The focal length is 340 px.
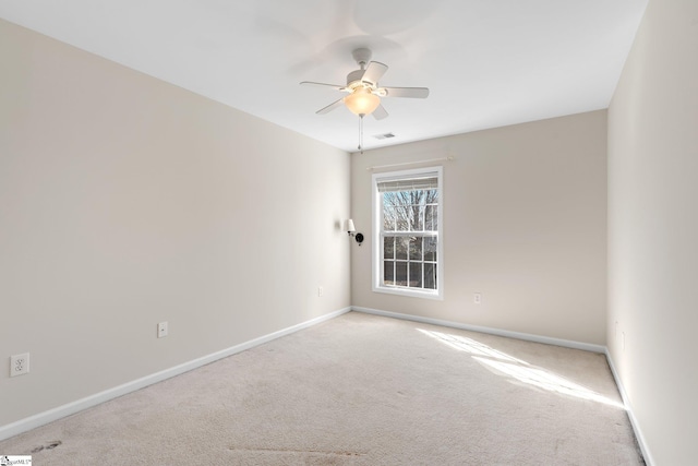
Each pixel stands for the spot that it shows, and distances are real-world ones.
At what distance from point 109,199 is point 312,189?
233 cm

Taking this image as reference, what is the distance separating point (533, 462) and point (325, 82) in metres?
2.87

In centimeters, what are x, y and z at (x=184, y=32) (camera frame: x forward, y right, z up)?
(210, -102, 125)

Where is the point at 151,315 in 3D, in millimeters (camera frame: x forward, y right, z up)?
(2703, -1579, -661)

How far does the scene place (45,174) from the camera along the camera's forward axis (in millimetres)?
2139

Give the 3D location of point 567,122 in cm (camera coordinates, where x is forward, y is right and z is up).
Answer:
(351, 226, 114)

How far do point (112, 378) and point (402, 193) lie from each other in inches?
148

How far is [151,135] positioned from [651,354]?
356cm

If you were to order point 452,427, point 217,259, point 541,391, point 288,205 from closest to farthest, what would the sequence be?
point 452,427
point 541,391
point 217,259
point 288,205

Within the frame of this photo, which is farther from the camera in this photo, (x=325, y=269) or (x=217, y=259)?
(x=325, y=269)

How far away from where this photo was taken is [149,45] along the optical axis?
2.25 meters

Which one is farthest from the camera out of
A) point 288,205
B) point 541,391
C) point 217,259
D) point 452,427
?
point 288,205

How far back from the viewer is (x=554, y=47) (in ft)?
7.40

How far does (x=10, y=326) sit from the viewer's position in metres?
2.01

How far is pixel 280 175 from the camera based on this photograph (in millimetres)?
3906

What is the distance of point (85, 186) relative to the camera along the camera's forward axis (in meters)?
2.32

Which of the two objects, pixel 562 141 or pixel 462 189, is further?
pixel 462 189

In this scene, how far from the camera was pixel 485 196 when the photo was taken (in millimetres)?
4008

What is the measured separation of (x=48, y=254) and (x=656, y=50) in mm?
3631

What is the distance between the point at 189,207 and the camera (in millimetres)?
2971

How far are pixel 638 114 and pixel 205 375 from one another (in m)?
3.62

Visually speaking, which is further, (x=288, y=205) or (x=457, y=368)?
(x=288, y=205)

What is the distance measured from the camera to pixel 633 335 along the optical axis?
2193mm
